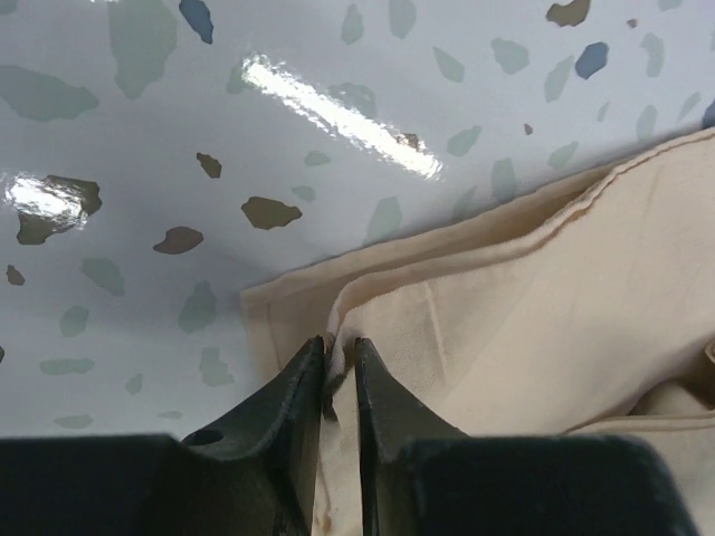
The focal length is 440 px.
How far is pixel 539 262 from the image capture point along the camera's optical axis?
0.193 meters

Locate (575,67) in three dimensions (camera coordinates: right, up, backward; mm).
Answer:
(79, 77, -162)

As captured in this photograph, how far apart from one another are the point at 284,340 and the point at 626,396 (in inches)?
9.53

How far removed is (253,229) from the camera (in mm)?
141

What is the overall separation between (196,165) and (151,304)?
0.047m

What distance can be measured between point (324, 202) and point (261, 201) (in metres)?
0.021

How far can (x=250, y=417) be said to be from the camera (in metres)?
0.083

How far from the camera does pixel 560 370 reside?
24.1 cm

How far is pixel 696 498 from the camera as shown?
268 mm

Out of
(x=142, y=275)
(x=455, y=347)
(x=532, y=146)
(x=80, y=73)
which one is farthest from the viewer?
(x=455, y=347)

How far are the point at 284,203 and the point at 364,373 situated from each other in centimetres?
6.3

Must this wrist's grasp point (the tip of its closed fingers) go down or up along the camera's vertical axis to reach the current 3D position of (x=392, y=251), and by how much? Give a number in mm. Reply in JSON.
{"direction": "up", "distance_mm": 32}

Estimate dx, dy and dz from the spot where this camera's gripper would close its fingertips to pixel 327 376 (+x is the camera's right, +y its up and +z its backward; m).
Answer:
(-0.005, -0.012, -0.004)

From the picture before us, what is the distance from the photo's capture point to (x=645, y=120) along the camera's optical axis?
0.615 feet

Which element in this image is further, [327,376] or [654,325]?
[654,325]

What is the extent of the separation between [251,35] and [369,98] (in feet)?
0.128

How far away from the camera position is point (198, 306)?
14.5 centimetres

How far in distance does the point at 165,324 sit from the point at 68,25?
0.284 feet

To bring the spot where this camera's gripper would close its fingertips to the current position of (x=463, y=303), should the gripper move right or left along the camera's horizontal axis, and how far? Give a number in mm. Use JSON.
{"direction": "right", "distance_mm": 49}

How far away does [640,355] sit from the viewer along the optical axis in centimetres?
26.4

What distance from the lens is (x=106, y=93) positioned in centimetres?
11.0

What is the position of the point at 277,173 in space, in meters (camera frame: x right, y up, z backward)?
(-0.027, 0.031, -0.136)

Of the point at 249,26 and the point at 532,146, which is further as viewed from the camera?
the point at 532,146

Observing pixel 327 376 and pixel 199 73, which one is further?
pixel 327 376

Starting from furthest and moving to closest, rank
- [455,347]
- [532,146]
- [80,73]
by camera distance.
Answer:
[455,347]
[532,146]
[80,73]

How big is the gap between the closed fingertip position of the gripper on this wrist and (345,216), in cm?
4.4

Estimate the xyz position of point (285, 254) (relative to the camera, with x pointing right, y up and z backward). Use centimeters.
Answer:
(-2.7, 0.6, -14.9)
